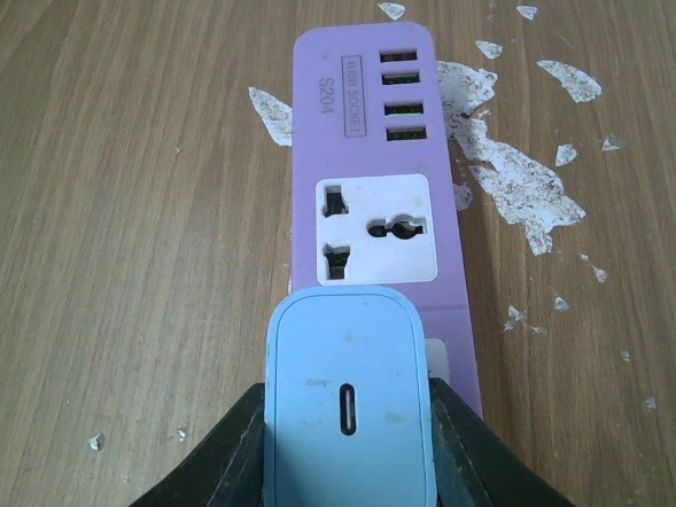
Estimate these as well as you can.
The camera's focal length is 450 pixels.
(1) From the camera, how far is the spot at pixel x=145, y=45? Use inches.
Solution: The depth is 7.9 inches.
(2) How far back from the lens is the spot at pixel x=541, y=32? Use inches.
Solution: Depth: 7.4 inches.
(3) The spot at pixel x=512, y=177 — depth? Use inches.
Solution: It's about 6.5 inches away.
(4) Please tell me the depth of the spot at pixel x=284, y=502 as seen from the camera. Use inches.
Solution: The depth is 2.8 inches.
